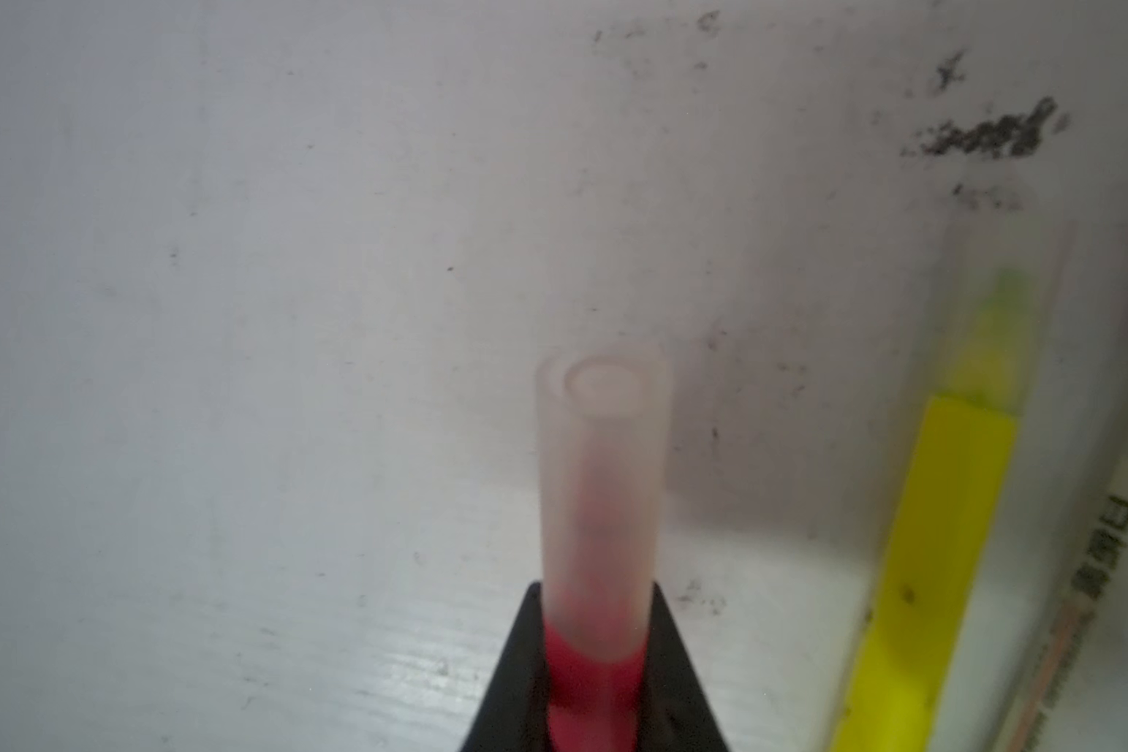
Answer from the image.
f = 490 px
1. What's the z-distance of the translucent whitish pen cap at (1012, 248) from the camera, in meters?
0.100 meters, roughly.
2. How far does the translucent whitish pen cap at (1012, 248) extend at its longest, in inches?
I'd put the translucent whitish pen cap at (1012, 248) at 1.5 inches.
